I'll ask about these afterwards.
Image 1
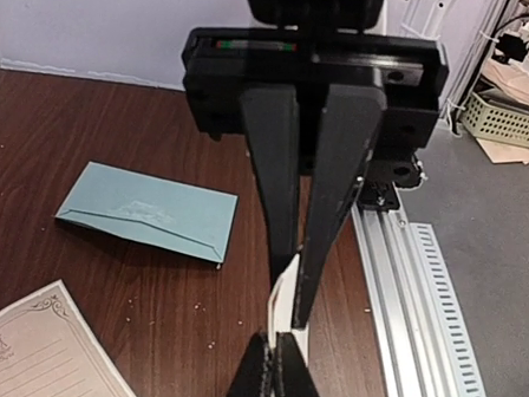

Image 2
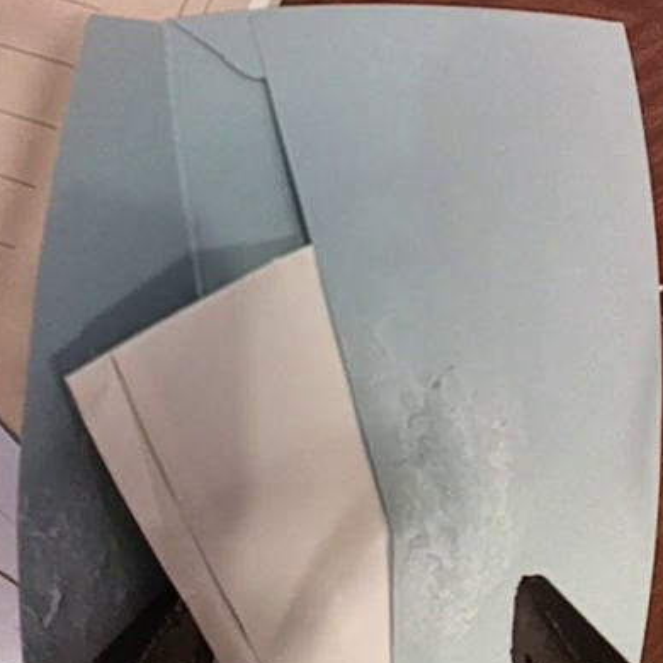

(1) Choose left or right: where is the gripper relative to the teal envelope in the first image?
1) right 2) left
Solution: 1
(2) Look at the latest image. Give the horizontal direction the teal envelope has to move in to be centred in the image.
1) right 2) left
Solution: 2
